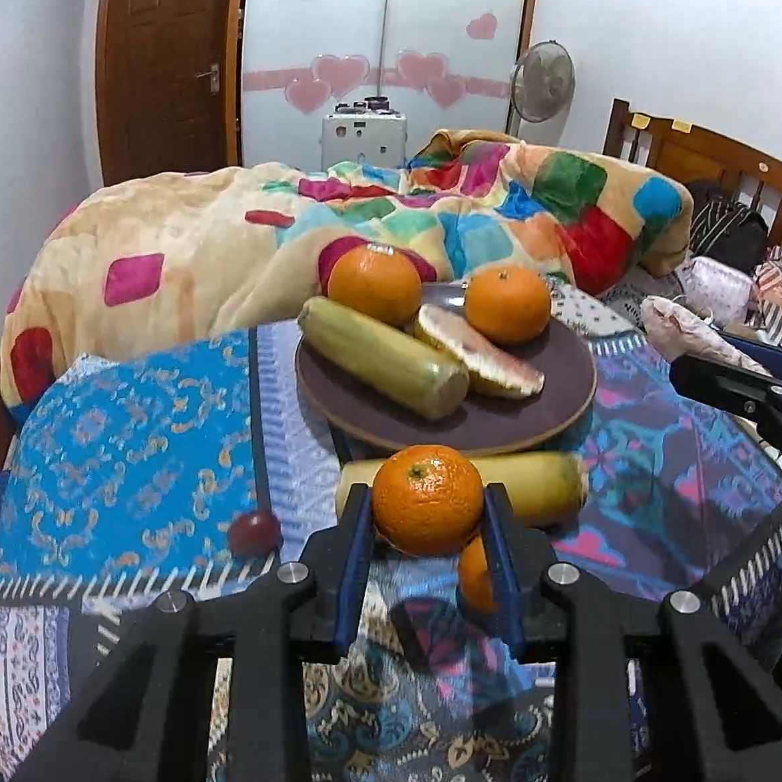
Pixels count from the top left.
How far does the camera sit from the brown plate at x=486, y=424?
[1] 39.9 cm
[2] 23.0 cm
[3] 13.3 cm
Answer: [2]
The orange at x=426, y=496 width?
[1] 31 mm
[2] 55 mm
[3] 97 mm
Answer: [1]
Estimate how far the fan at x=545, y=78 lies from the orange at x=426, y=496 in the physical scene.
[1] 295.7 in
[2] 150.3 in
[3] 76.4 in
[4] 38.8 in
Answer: [3]
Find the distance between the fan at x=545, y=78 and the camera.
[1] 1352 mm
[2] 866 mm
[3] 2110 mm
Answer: [1]
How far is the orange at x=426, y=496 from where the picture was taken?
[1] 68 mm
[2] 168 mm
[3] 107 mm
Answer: [3]
